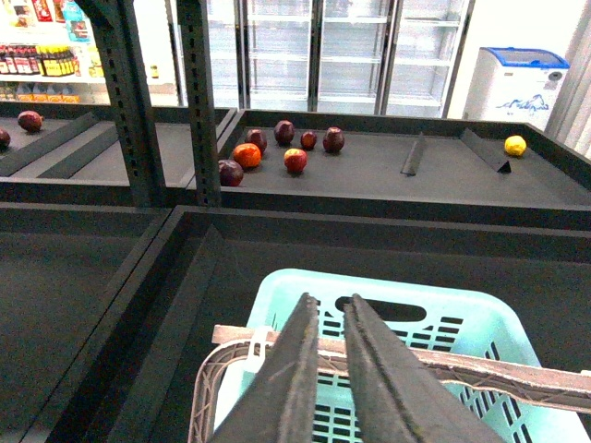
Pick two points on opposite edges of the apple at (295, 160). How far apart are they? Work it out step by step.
True size ~ 7.2 cm
Edge pixels: (295, 149), (295, 172)
Size in the image = 172 - 149 = 23 px
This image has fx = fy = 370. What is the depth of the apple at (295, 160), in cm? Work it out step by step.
Distance = focal length * true size / size in the image = 370 * 7.2 / 23 = 115.8 cm
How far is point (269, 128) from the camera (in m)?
1.536
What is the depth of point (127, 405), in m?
0.484
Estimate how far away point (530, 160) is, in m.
1.303
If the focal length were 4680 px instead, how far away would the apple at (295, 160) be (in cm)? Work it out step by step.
Distance = focal length * true size / size in the image = 4680 * 7.2 / 23 = 1465.0 cm
